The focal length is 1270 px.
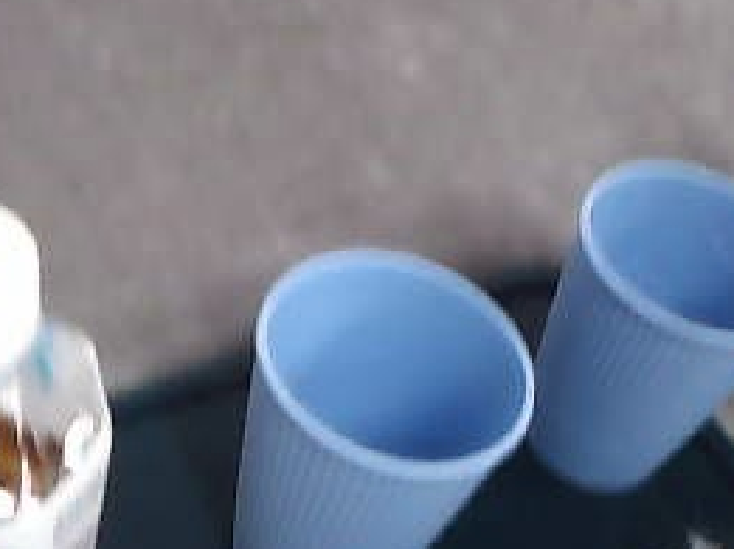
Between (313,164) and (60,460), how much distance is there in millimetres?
357

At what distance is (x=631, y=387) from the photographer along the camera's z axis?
1.435 ft

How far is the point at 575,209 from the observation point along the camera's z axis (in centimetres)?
61.3

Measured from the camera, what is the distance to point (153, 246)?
1.730 feet

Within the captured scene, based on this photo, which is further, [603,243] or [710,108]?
[710,108]

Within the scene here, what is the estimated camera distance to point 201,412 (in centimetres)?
47.1

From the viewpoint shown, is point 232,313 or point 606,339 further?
point 232,313

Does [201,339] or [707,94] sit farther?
[707,94]

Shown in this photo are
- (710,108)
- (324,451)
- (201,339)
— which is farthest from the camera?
(710,108)

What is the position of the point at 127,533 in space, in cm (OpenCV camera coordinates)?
(-8.1, 8.8, 42.7)

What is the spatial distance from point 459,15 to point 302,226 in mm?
206

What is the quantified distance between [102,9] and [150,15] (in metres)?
0.023

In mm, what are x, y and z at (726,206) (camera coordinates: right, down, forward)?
(129, -24, 463)

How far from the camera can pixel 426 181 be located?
0.600m

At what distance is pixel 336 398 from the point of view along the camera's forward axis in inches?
16.44

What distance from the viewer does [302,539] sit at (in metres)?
0.377

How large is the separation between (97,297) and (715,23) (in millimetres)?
438

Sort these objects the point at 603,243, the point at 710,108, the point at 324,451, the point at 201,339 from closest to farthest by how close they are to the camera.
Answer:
the point at 324,451, the point at 603,243, the point at 201,339, the point at 710,108

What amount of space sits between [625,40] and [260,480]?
17.27 inches

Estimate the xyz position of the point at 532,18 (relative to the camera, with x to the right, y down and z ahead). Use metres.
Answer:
(0.093, -0.143, 0.721)

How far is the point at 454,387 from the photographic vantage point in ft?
1.312

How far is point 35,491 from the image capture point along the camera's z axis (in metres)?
0.239

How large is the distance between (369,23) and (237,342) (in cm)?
24.2
